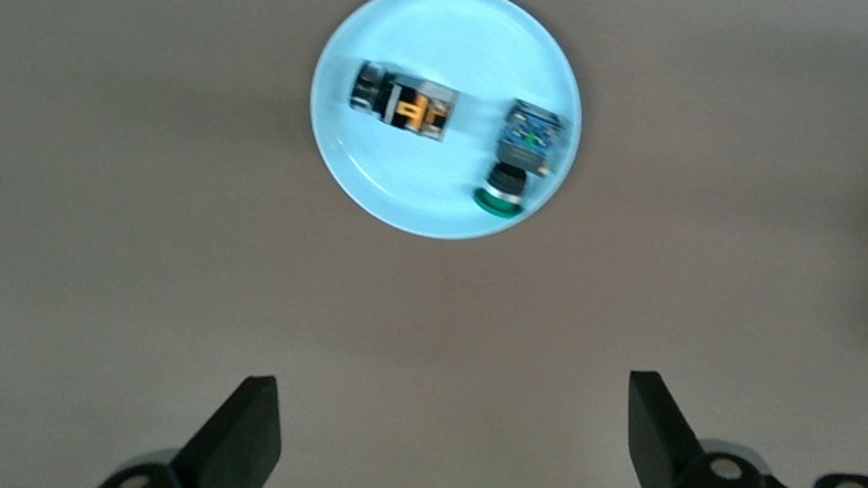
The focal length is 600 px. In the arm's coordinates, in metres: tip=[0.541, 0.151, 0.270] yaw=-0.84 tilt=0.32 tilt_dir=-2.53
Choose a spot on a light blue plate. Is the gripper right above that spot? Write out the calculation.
Light blue plate: pixel (456, 35)
Spot straight below the gripper: (493, 95)
Error right in the image: about -0.024 m
Error up in the image: about 0.043 m
Image right, in the arm's axes = (cos(yaw), sin(yaw)) = (cos(-0.84), sin(-0.84)) = (0.667, -0.745)
Image up, in the arm's axes = (-sin(yaw), cos(yaw)) = (0.745, 0.667)
Move = error right * image right + error up * image up = -0.024 * (0.667, -0.745) + 0.043 * (0.745, 0.667) = (0.016, 0.047) m
Target = tip + move = (0.541, 0.151) + (0.016, 0.047) = (0.557, 0.198) m
Length of the move = sqrt(0.016^2 + 0.047^2) = 0.050 m
Lined up (within 0.02 m)? 0.050 >= 0.02, so no
